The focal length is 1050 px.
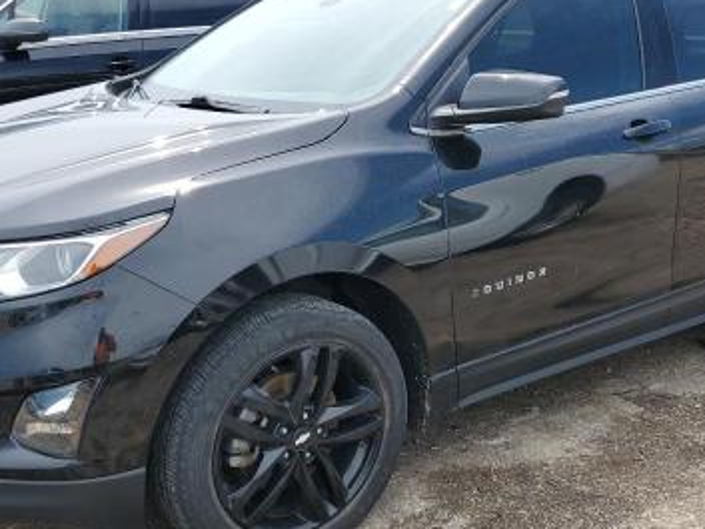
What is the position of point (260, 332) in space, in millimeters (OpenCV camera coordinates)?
(-246, 183, 2836)

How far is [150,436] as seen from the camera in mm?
2733

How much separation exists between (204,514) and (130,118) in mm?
1291

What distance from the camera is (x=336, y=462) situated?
3.15m

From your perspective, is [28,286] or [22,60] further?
[22,60]

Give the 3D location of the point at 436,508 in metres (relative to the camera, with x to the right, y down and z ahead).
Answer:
(0.28, 0.80, 3.42)

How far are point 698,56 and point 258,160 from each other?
6.71ft

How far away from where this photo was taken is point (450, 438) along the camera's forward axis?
3.96m

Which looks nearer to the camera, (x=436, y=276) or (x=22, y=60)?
(x=436, y=276)

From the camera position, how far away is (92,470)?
267 centimetres

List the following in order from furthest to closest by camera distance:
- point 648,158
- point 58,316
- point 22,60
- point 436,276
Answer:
point 22,60 → point 648,158 → point 436,276 → point 58,316

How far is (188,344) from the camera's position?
2725mm

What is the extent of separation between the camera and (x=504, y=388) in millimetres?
3522

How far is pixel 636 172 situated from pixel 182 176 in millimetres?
1734

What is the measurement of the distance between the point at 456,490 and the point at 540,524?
35 centimetres

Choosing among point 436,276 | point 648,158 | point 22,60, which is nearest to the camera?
point 436,276

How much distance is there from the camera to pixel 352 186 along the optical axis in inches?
119

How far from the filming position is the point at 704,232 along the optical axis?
4067 millimetres

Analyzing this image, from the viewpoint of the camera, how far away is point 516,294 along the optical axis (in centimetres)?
343

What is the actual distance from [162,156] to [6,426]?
82 centimetres

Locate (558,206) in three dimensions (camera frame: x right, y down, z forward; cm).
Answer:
(69, -19, 349)

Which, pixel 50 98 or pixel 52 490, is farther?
pixel 50 98

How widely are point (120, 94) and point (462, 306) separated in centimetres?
155
